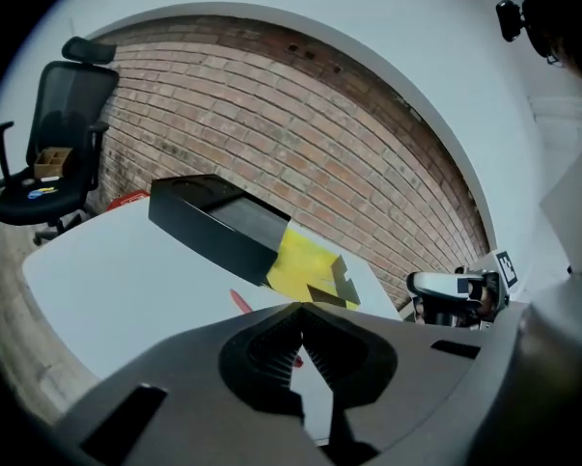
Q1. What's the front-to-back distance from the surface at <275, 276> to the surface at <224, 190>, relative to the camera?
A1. About 3.0in.

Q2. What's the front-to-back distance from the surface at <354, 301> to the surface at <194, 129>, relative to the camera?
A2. About 7.5in.

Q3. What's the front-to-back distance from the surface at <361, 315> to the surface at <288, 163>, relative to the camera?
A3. About 17.3in.

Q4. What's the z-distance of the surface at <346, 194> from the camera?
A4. About 21.7in.

